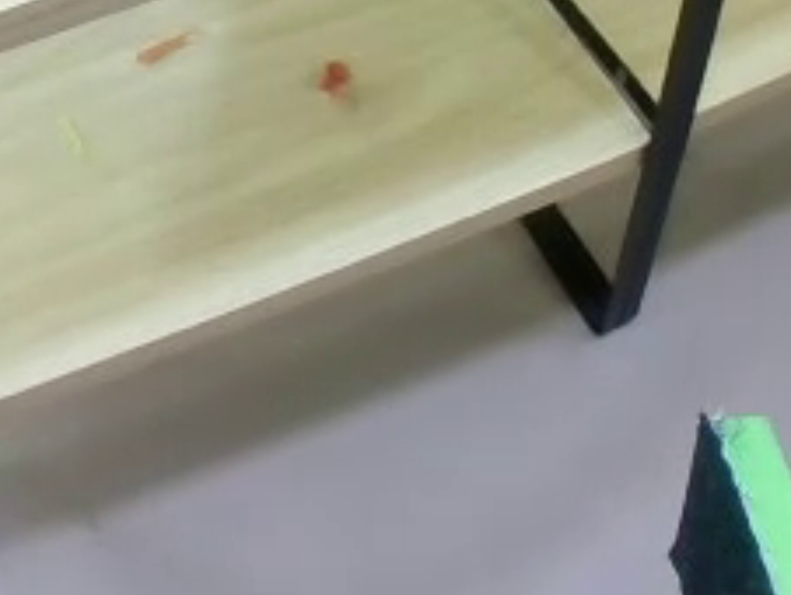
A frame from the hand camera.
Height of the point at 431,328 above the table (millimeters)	0
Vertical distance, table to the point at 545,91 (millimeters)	158
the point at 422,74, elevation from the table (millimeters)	156
